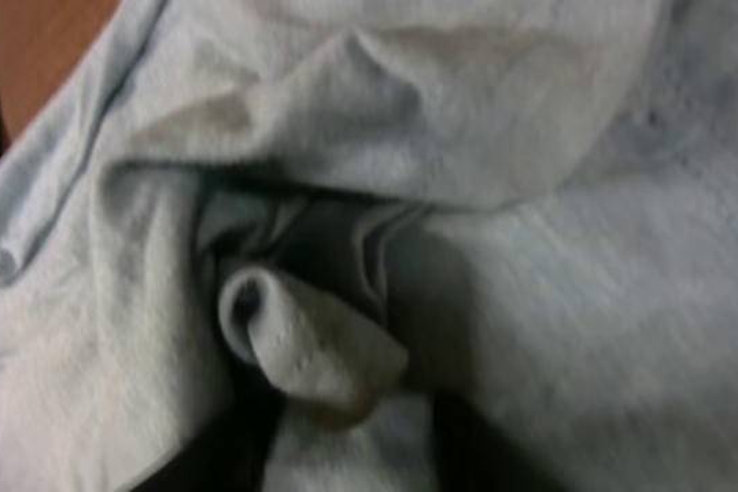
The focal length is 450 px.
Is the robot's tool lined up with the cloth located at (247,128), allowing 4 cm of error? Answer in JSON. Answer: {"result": false}
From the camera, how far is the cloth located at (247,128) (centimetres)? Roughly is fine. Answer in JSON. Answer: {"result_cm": 10}
